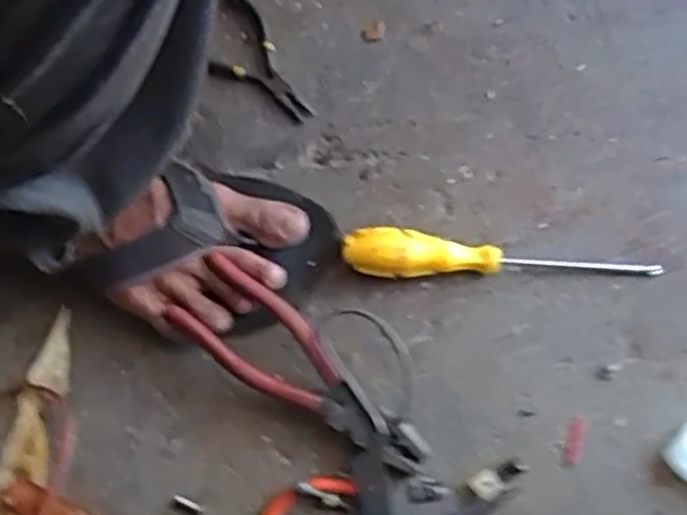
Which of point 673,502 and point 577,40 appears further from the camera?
point 577,40

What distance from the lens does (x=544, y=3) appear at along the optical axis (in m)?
0.61

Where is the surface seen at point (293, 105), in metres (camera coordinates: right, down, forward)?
(-0.038, -0.115, 0.592)

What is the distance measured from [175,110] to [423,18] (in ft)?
0.88

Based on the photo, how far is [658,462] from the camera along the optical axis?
51.7 cm

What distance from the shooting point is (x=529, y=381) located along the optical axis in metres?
0.54

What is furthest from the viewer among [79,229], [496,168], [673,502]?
[496,168]

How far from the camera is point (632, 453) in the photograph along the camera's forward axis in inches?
20.52

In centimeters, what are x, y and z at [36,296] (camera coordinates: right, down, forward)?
(-21.8, 2.8, 55.9)

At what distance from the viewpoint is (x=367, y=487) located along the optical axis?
1.667 ft

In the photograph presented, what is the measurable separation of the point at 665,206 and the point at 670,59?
0.12m

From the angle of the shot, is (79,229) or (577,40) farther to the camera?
(577,40)

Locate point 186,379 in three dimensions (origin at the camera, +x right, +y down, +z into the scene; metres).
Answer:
(-0.108, 0.084, 0.543)

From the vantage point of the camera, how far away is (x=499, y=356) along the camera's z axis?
53.9 cm

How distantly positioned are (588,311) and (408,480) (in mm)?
173

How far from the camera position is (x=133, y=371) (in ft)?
1.79

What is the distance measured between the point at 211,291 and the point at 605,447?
0.943ft

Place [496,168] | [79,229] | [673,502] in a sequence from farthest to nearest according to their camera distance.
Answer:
[496,168] > [673,502] > [79,229]

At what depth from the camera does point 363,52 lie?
0.60 meters

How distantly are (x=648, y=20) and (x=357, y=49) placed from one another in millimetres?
226

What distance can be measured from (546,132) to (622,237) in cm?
9.5

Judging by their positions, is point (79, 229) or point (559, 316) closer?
point (79, 229)

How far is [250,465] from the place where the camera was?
528mm
